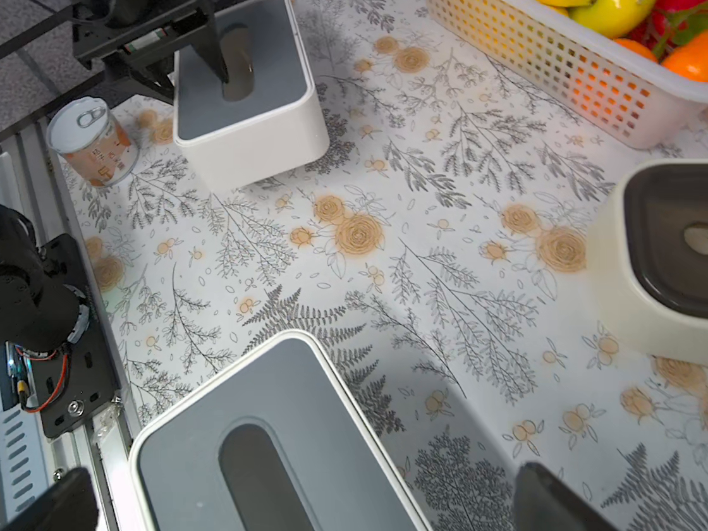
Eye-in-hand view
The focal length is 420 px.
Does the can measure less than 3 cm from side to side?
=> no
